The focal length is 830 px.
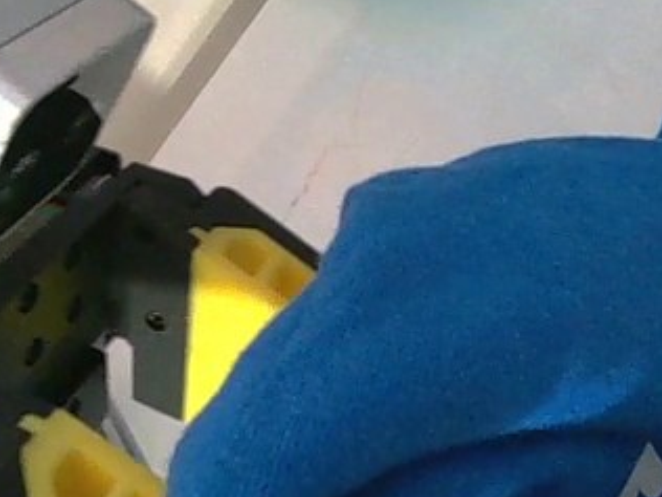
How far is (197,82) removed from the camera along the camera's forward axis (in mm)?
716

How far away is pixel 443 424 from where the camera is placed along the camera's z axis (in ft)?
0.27

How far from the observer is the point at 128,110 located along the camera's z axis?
2.431 ft

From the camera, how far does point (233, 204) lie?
19.7cm

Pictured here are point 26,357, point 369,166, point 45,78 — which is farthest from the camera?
point 369,166

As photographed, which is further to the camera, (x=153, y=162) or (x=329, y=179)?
(x=153, y=162)

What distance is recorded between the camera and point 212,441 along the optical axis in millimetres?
69

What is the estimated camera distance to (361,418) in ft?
0.24

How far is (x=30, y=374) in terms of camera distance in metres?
0.17

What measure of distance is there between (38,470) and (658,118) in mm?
357

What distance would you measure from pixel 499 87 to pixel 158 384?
0.33m

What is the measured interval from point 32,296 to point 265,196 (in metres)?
0.42

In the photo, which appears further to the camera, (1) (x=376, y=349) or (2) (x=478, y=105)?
(2) (x=478, y=105)

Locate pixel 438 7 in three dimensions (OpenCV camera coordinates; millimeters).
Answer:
(67, -155, 550)

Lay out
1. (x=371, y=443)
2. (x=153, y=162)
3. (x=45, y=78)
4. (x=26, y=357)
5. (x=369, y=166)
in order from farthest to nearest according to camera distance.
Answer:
(x=153, y=162) → (x=369, y=166) → (x=26, y=357) → (x=45, y=78) → (x=371, y=443)

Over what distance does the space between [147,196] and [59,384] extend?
4.8cm

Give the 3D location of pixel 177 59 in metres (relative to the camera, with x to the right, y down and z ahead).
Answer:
(-0.141, -0.172, 0.743)

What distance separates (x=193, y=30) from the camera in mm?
739

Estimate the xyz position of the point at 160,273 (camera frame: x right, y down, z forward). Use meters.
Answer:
(-0.040, 0.006, 0.189)

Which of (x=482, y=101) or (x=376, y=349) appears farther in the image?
(x=482, y=101)

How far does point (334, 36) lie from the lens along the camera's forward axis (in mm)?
610

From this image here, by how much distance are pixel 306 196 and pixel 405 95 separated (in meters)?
0.09

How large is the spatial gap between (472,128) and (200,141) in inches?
10.30
